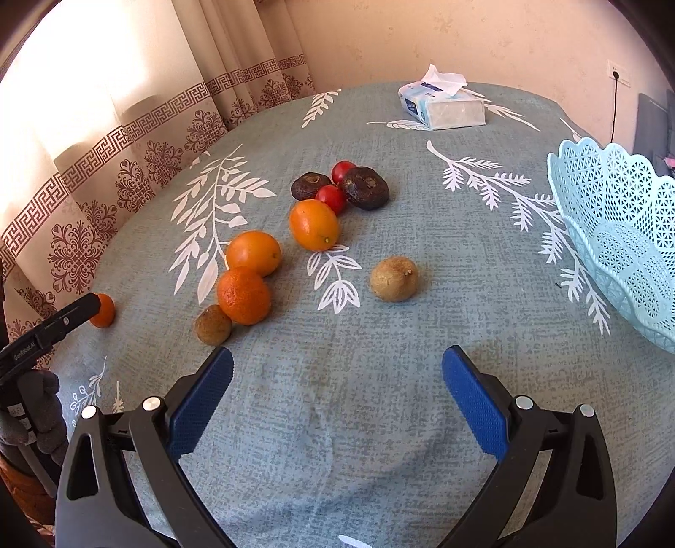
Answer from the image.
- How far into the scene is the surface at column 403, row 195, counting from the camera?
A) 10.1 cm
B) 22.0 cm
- B
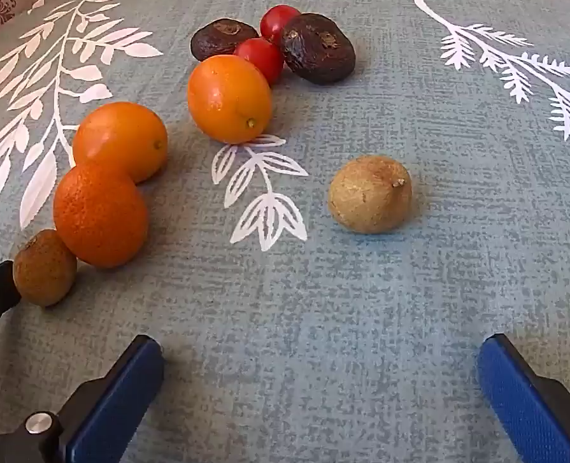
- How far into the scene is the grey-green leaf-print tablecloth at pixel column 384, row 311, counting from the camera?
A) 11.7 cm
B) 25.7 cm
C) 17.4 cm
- A
